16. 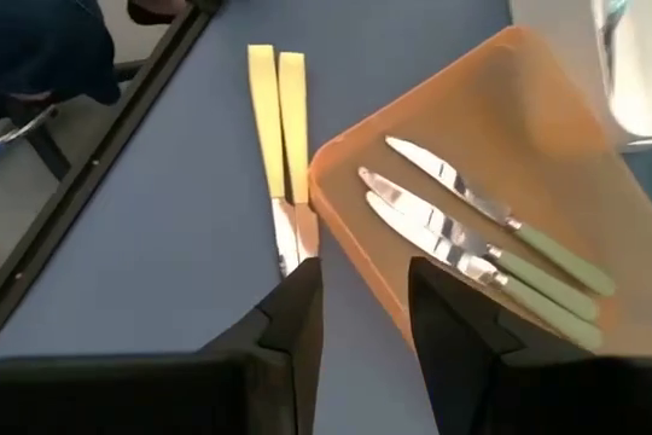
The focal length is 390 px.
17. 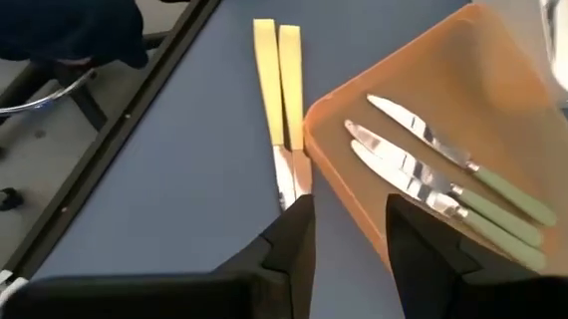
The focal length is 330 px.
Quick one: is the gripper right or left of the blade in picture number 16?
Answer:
left
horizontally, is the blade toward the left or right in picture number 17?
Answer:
right
